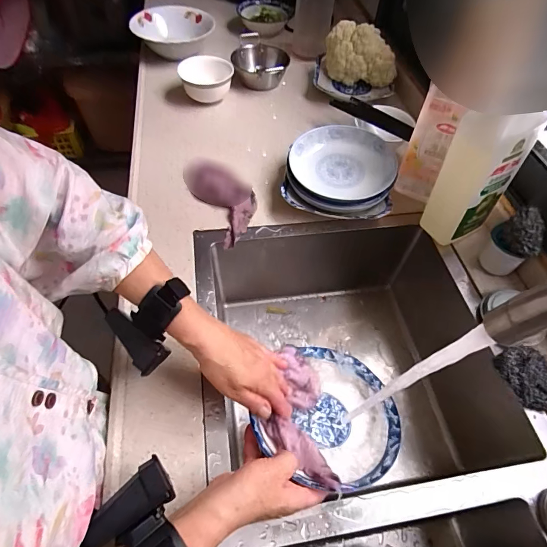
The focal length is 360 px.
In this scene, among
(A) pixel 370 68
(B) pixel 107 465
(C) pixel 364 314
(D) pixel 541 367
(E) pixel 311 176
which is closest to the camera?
(B) pixel 107 465

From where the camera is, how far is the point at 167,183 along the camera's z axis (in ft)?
2.081

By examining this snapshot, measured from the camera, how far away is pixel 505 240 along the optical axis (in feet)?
1.633

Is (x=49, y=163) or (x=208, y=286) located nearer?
(x=49, y=163)

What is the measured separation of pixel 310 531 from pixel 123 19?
5.145 ft

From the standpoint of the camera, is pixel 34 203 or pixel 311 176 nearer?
pixel 34 203

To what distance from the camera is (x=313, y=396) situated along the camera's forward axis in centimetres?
46.3

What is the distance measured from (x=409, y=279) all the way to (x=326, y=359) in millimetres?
372

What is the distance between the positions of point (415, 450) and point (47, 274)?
570 millimetres

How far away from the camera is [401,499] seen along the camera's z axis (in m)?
0.385

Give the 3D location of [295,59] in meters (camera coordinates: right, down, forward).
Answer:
(0.054, -0.540, 0.922)

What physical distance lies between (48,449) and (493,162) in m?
0.545

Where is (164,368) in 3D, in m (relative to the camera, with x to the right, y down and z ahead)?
(-0.134, 0.117, 0.445)

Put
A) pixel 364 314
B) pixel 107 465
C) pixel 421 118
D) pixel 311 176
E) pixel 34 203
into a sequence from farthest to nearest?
pixel 364 314, pixel 311 176, pixel 421 118, pixel 107 465, pixel 34 203

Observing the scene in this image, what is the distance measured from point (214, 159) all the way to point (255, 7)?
22.60 inches

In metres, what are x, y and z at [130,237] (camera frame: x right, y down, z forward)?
(-0.136, -0.034, 0.345)

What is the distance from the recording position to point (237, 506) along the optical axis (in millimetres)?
320

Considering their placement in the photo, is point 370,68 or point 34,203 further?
point 370,68

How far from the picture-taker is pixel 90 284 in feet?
1.154

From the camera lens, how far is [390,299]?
0.732m

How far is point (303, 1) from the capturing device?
906 mm

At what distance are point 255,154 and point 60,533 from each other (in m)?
0.609

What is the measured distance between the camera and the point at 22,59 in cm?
136.3
